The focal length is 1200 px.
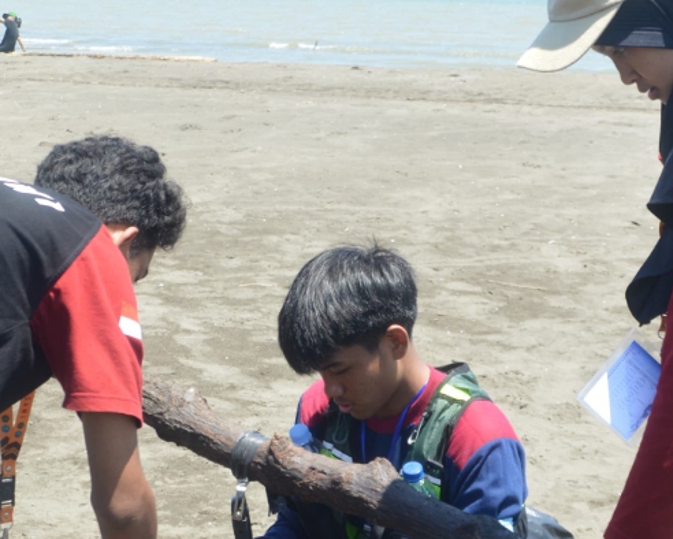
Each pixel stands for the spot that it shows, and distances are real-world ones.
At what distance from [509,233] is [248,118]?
6.24 meters

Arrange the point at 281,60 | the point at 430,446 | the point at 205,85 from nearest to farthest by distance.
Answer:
the point at 430,446 → the point at 205,85 → the point at 281,60

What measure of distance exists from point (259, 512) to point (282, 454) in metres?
1.54

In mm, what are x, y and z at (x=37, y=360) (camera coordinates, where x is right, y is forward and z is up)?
(-512, 2028, -155)

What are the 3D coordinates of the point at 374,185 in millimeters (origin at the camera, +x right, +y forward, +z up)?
(312, 10309, 705)

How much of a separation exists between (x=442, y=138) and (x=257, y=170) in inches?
114

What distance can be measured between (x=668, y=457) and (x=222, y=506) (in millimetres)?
2575

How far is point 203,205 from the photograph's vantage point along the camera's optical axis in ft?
30.9

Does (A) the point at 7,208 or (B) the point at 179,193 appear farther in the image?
(B) the point at 179,193

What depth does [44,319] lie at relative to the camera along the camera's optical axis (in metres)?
1.97

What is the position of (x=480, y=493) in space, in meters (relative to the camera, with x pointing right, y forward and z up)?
(0.33, 2.80, -0.52)

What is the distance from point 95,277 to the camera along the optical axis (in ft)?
6.45

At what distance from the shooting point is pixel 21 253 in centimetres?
191

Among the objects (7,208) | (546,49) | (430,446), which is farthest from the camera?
(430,446)

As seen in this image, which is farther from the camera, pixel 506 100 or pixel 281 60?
pixel 281 60

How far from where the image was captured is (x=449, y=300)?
7.02 metres

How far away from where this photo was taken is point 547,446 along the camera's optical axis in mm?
5161

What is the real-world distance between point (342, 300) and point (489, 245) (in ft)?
18.4

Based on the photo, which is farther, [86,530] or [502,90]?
[502,90]

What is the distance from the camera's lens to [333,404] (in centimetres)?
316

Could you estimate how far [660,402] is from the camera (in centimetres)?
219

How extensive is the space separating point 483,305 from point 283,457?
165 inches

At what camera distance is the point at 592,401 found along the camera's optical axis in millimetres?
2498
